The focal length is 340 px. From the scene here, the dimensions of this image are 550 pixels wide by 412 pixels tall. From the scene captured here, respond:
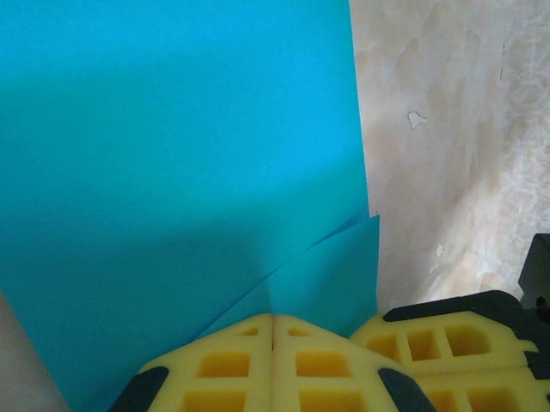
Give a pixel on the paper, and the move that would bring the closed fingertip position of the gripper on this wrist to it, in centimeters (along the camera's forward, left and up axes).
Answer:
[172,154], offset (-2.3, 2.1, 4.6)

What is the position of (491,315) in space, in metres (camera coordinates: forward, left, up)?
(0.097, -0.065, -0.031)

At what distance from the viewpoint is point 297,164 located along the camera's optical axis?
0.096m

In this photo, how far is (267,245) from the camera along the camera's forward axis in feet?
0.300

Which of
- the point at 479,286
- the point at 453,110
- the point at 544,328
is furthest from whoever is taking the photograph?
the point at 479,286

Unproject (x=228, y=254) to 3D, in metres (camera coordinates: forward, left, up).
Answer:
(0.083, 0.010, -0.011)

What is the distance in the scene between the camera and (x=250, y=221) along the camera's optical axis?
0.285 feet

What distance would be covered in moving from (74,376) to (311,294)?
2.61 inches

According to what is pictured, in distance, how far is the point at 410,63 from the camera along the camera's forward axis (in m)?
0.131

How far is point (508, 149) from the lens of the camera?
9.21 inches

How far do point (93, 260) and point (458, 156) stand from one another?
0.580 feet

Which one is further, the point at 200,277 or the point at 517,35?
the point at 517,35

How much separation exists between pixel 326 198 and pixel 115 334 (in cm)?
6.8

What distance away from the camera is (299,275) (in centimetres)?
10.1

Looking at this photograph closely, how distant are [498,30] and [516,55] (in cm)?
4.4

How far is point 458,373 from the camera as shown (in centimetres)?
8.7

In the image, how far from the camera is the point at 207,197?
7.8 cm

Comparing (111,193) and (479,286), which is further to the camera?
(479,286)
